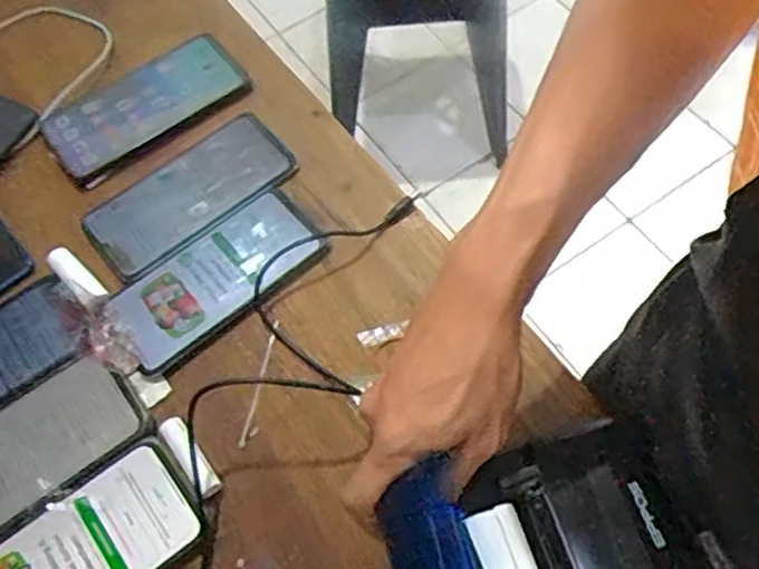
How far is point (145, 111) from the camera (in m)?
0.615
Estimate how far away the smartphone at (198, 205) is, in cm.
57.9
